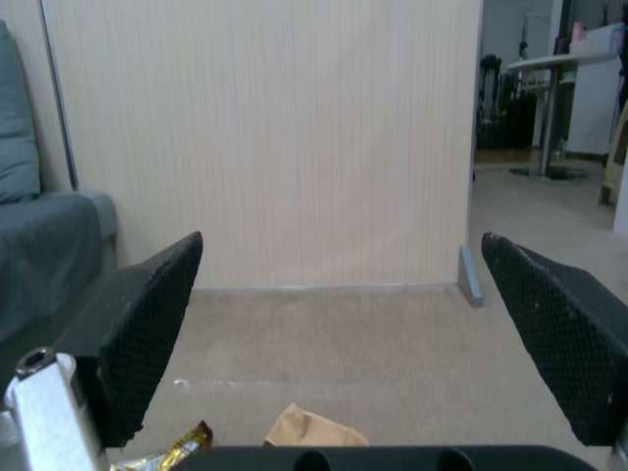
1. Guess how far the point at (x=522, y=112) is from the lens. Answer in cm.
468.9 centimeters
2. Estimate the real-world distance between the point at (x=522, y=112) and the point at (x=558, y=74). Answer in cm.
202.3 centimeters
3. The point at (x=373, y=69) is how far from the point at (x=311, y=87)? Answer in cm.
19.2 centimeters
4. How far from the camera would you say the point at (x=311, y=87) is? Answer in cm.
99.2 centimeters
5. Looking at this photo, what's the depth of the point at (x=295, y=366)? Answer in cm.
78.7 centimeters
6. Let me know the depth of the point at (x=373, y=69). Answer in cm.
96.8 centimeters
